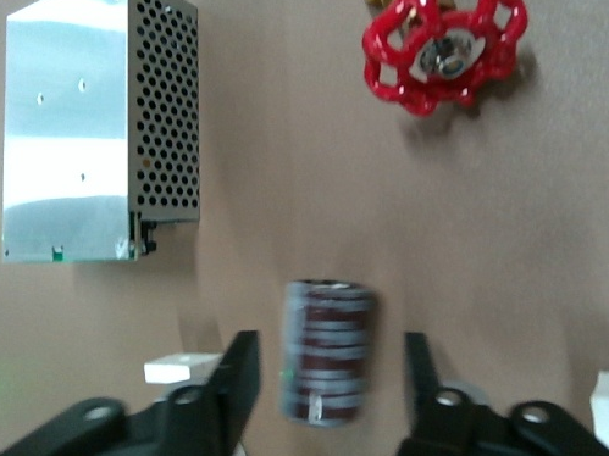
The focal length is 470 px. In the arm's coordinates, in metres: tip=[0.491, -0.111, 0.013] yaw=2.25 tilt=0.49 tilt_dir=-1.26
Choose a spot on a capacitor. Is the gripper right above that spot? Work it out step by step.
Capacitor: at (327, 350)
Where the gripper would land: (329, 372)
Error right in the image ≈ 0.000 m
Error up in the image ≈ 0.008 m
Image right, in the arm's axes = (cos(yaw), sin(yaw)) = (cos(2.25), sin(2.25)) = (-0.628, 0.778)
Image up, in the arm's axes = (-sin(yaw), cos(yaw)) = (-0.778, -0.628)
Move = error right × image right + error up × image up = 0.000 × (-0.628, 0.778) + 0.008 × (-0.778, -0.628) = (-0.006, -0.005) m
Goal = tip + move = (0.491, -0.111) + (-0.006, -0.005) = (0.485, -0.116) m
Distance to move = √((-0.006)² + (-0.005)²) = 0.008 m
Lined up (within 0.02 m)? 0.008 < 0.02, so yes
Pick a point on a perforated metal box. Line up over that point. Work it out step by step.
Perforated metal box: at (99, 116)
Where the gripper would land: (329, 372)
Error right in the image ≈ -0.102 m
Error up in the image ≈ 0.101 m
Image right, in the arm's axes = (cos(yaw), sin(yaw)) = (cos(2.25), sin(2.25)) = (-0.628, 0.778)
Image up, in the arm's axes = (-sin(yaw), cos(yaw)) = (-0.778, -0.628)
Move = error right × image right + error up × image up = -0.102 × (-0.628, 0.778) + 0.101 × (-0.778, -0.628) = (-0.015, -0.143) m
Goal = tip + move = (0.491, -0.111) + (-0.015, -0.143) = (0.476, -0.254) m
Distance to move = √((-0.015)² + (-0.143)²) = 0.144 m
Already lined up (within 0.02 m)? 0.144 ≥ 0.02, so no
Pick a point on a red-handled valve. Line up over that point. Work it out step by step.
Red-handled valve: at (442, 34)
Where the gripper would land: (329, 372)
Error right in the image ≈ 0.052 m
Error up in the image ≈ 0.101 m
Image right, in the arm's axes = (cos(yaw), sin(yaw)) = (cos(2.25), sin(2.25)) = (-0.628, 0.778)
Image up, in the arm's axes = (-sin(yaw), cos(yaw)) = (-0.778, -0.628)
Move = error right × image right + error up × image up = 0.052 × (-0.628, 0.778) + 0.101 × (-0.778, -0.628) = (-0.111, -0.023) m
Goal = tip + move = (0.491, -0.111) + (-0.111, -0.023) = (0.380, -0.134) m
Distance to move = √((-0.111)² + (-0.023)²) = 0.113 m
Already lined up (within 0.02 m)? 0.113 ≥ 0.02, so no
